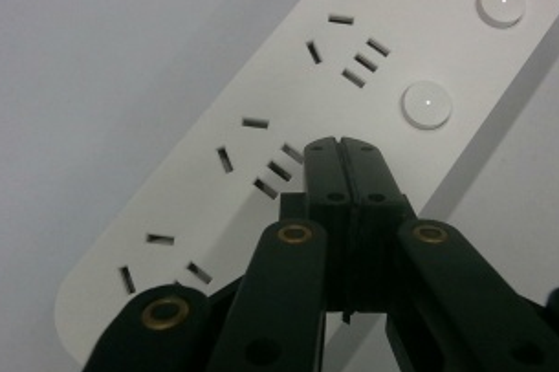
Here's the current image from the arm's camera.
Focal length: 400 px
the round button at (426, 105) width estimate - 1.5 centimeters
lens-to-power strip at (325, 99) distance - 11.9 centimeters
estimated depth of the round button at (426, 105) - 11.8 centimeters
